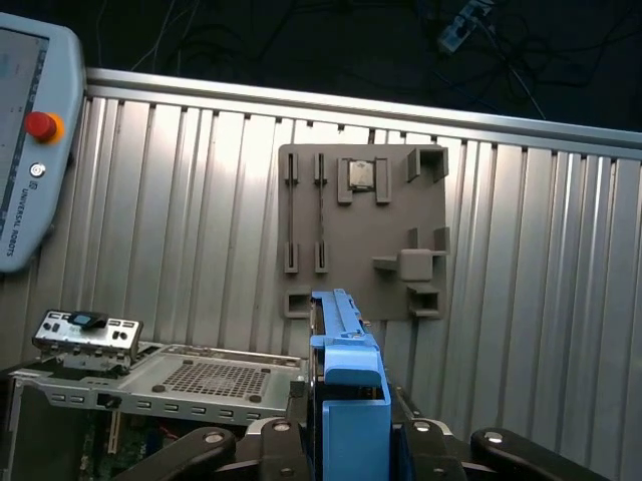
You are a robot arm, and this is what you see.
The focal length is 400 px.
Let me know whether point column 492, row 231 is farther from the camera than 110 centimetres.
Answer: No.
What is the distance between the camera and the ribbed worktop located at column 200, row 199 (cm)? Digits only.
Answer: 49.5
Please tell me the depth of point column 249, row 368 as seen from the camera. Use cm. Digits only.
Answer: 42.1
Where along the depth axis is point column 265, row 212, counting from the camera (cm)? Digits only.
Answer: 49.7
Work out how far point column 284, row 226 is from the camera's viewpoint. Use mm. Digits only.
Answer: 487
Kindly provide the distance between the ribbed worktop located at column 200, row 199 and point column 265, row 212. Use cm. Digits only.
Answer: 8.3
